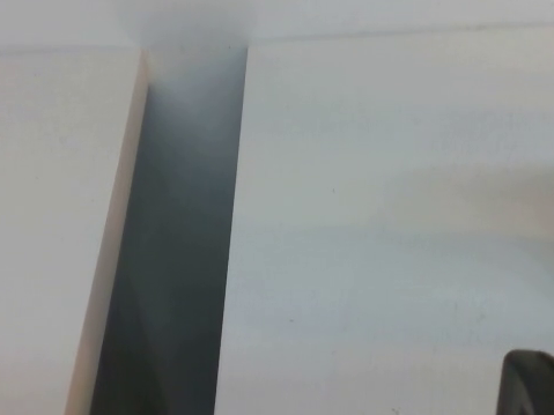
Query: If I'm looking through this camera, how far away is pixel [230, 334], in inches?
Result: 13.5 in.
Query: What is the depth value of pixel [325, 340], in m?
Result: 0.334 m.
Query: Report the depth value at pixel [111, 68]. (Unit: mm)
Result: 600 mm.
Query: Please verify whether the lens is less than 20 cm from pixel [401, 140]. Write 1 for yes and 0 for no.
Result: 0
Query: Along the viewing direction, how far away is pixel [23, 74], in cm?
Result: 60.1 cm.
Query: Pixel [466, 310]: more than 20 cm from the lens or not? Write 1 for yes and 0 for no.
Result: 1
